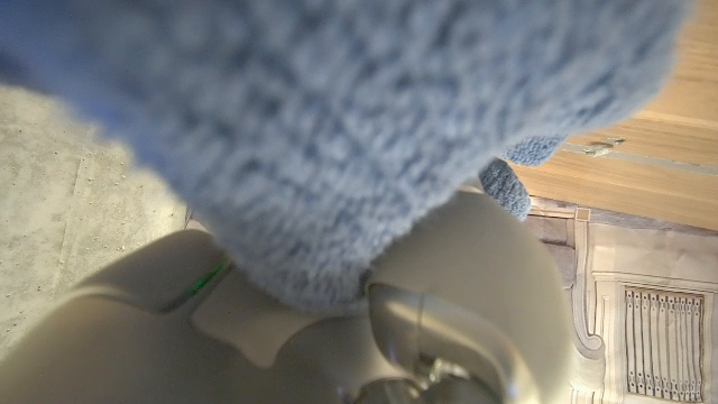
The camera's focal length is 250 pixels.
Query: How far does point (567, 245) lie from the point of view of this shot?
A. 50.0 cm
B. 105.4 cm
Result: A
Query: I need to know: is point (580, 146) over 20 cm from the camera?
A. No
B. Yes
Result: B
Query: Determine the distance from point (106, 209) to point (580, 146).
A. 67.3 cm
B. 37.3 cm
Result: A
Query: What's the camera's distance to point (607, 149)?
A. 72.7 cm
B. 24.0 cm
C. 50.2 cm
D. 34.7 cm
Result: B
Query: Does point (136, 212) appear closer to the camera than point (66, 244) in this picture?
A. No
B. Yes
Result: A
